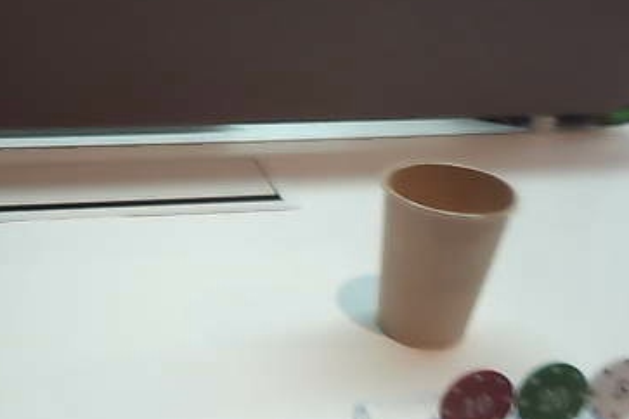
Q1. Were the wrist camera rolled upside down about its lens axis, would the green chip near column 553, row 393 show up to the left or right of the tan paper cup?
a: left b: right
A1. a

Q2. Cropping slivers off the image's upper edge, which object is lost sooner, the tan paper cup or the green chip near column 553, row 393?
a: the green chip b: the tan paper cup
A2. b

Q3. A vertical line sweeps across the photo from left to right. Which does it reach last, the tan paper cup or the green chip near column 553, row 393?
a: the tan paper cup b: the green chip
A3. b

